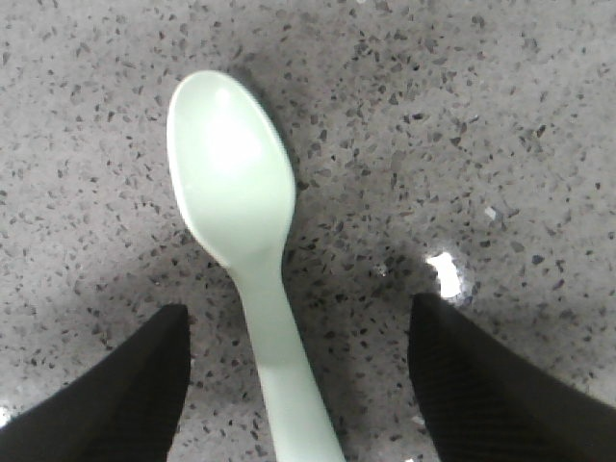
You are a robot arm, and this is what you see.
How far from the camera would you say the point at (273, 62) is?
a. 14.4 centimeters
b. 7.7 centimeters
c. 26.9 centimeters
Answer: a.
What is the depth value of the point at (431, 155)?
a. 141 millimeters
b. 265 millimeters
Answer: a.
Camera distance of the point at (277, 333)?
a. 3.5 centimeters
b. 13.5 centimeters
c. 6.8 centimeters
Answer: b.
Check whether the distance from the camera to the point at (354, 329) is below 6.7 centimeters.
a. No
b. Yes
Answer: a.
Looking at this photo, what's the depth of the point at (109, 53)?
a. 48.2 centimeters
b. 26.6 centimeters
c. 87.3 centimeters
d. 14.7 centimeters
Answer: d.
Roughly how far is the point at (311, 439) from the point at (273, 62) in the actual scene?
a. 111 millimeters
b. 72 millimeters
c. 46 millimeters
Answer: a.
